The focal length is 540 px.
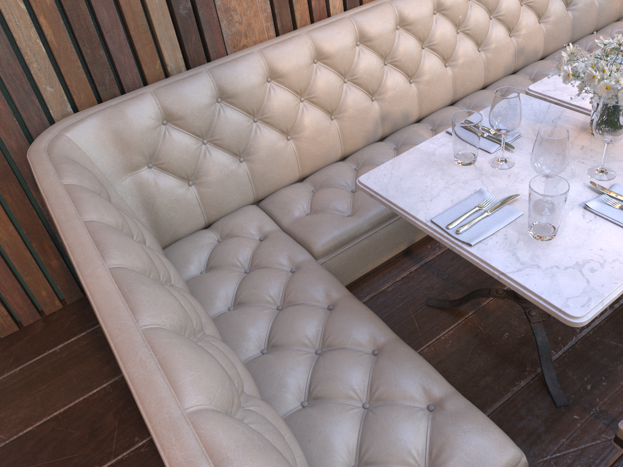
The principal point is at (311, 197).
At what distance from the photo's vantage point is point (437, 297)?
216 cm

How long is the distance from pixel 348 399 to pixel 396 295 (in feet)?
2.39

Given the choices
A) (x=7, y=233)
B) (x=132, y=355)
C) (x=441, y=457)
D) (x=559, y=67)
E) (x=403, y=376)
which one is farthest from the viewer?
(x=7, y=233)

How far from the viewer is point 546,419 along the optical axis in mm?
1696

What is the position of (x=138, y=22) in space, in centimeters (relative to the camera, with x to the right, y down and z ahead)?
(-66, -67, 207)

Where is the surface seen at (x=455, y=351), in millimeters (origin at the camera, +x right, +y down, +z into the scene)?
(522, 558, 1943)

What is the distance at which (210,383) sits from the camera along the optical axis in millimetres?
1008

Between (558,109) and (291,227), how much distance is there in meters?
1.08

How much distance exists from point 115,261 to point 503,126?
112 centimetres

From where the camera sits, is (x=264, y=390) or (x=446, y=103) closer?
(x=264, y=390)

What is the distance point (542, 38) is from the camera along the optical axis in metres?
3.00

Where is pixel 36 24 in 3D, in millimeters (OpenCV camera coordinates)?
(-987, -623, 1935)

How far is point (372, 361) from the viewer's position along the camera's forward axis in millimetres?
1621

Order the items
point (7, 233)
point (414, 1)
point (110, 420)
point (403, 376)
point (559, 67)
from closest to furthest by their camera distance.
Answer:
point (403, 376) < point (559, 67) < point (110, 420) < point (7, 233) < point (414, 1)

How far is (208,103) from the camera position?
2.14 m

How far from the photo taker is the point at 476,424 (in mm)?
1387

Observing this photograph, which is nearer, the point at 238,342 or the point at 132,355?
the point at 132,355

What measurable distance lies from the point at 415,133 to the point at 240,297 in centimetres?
121

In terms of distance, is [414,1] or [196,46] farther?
[414,1]

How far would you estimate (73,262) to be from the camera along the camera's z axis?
4.27 ft

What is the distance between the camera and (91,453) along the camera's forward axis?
1829 millimetres

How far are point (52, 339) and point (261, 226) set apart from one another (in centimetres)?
102

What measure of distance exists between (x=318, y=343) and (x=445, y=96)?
157 cm
